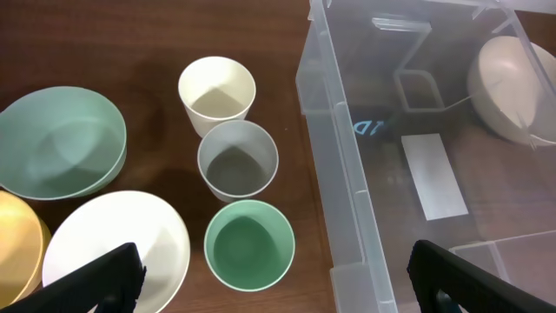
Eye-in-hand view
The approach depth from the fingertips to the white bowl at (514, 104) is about 280 millimetres.
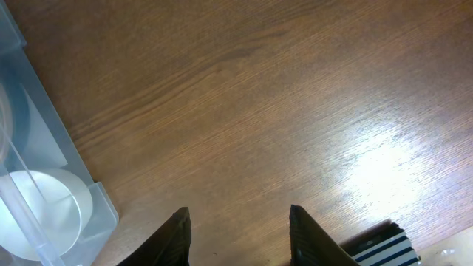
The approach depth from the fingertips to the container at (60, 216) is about 163 millimetres.
